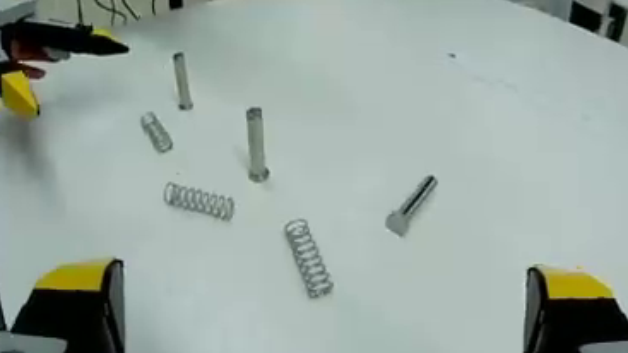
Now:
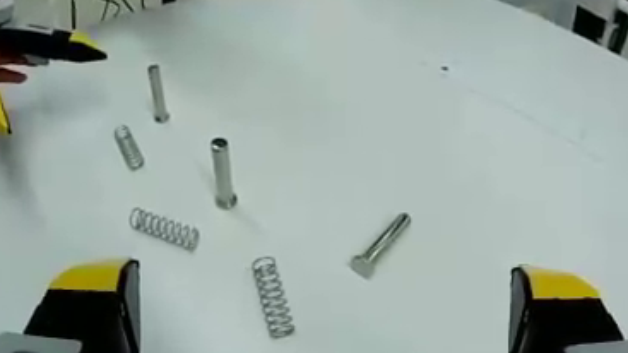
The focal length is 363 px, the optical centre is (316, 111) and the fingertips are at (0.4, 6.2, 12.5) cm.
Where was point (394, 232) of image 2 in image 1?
[424, 192]
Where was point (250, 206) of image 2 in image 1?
[282, 180]
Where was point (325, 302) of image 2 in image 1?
[360, 260]
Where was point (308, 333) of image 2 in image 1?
[344, 292]
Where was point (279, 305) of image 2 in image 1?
[316, 264]
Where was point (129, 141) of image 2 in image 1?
[156, 126]
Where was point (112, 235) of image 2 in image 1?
[143, 212]
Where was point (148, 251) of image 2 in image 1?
[181, 223]
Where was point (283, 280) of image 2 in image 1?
[315, 241]
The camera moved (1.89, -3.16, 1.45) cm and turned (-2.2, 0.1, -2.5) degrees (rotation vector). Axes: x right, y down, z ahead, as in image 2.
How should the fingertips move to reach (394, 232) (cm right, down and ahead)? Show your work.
In image 1: (424, 192)
Lens distortion: small
Without the rotation = (424, 192) rotated by (2.2, -0.1, 2.5) degrees = (419, 182)
Parallax in y = 182 - 232 = -50 px
Pixels from centre = 182 - 111 = 71 px
Depth = (focal length * move down - pixels from centre * move ahead) / parallax = (363 * (-3.16) - 71 * 1.45) / (-50) = (-1147.08 - 102.95) / (-50) = -1250.03 / (-50) = 25.0 cm
Right of the camera: about 5.7 cm
Down from the camera: about 8.9 cm
Offset = (right, down, depth) - fingertips = (5.7, 8.9, 25.0) - (0.4, 6.2, 12.5) = (5.3, 2.7, 12.5) cm
Is that point where the fingertips would close? no
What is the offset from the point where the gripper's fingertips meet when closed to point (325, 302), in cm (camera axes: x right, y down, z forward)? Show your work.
In image 1: (360, 260)
Lens distortion: too large to triangulate
Depth by eye: about 20.1 cm
Right of the camera: about 0.6 cm
Down from the camera: about 11.8 cm
Offset = (right, down, depth) - fingertips = (0.6, 11.8, 20.1) - (0.4, 6.2, 12.5) = (0.2, 5.6, 7.6) cm
Is that point where the fingertips would close? no
